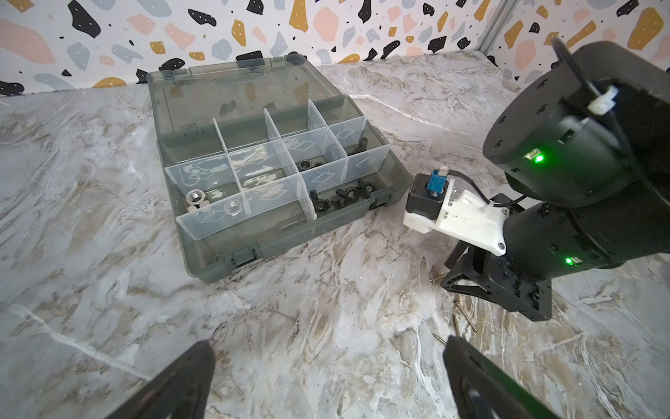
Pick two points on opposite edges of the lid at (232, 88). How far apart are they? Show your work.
Actual size ≈ 31.3 cm
Opposite edges: (153, 104), (317, 71)
Size in the image = √((317 - 153)² + (104 - 71)²) = 167 px
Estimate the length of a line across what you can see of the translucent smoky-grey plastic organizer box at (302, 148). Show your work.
Actual size ≈ 29.9 cm
Opposite edges: (166, 181), (378, 131)
Size in the image = √((378 - 166)² + (181 - 131)²) = 218 px
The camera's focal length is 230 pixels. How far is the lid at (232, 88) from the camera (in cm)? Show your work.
Depth = focal length · actual size / size in the image = 230 · 31.3 / 167 = 43.1 cm
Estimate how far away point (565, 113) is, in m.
0.123
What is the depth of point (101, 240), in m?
0.284
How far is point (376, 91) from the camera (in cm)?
50.4
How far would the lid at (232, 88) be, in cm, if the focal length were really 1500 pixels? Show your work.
Depth = focal length · actual size / size in the image = 1500 · 31.3 / 167 = 281.1 cm
